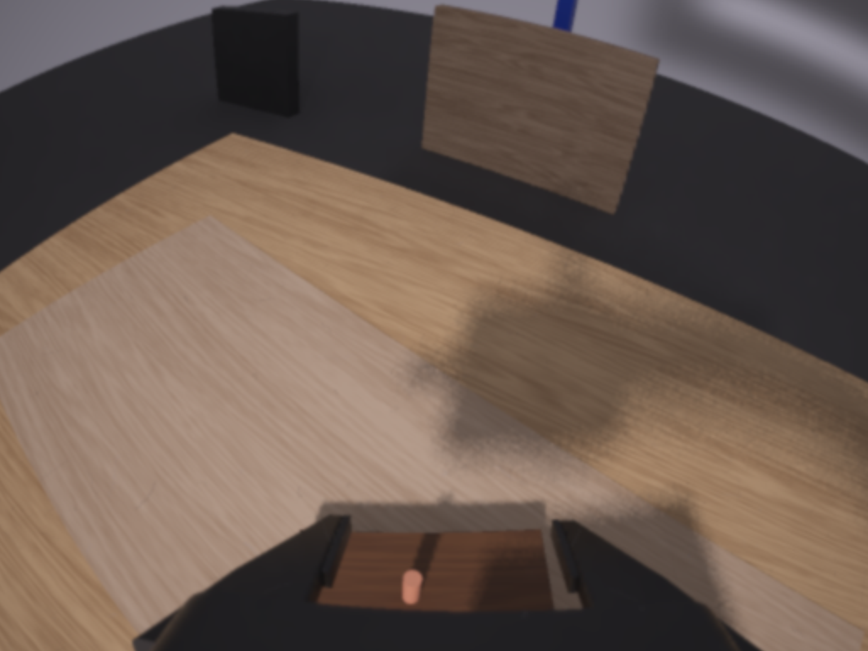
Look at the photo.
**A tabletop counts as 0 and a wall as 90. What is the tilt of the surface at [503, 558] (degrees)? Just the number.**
0

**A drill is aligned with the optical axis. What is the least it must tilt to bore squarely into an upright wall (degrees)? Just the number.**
43

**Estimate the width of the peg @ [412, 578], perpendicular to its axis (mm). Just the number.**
7

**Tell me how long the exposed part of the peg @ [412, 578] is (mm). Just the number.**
22

